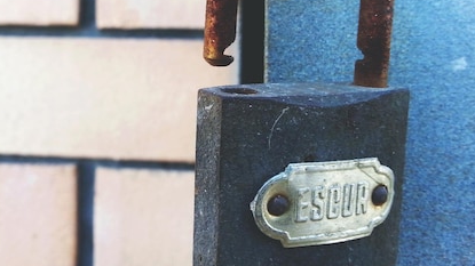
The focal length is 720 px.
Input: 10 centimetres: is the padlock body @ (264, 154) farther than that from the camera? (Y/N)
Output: Y
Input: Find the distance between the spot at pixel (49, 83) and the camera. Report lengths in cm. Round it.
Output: around 32 centimetres
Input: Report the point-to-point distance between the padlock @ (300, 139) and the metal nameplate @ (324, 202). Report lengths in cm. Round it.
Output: around 2 centimetres
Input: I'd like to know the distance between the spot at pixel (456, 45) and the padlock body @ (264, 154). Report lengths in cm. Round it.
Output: around 10 centimetres
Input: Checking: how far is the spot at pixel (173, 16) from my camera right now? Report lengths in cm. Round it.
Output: around 31 centimetres
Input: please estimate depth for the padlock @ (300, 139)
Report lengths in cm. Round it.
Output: around 21 centimetres
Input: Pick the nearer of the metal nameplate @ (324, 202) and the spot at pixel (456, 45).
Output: the metal nameplate @ (324, 202)
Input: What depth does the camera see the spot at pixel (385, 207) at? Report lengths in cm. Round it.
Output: around 22 centimetres
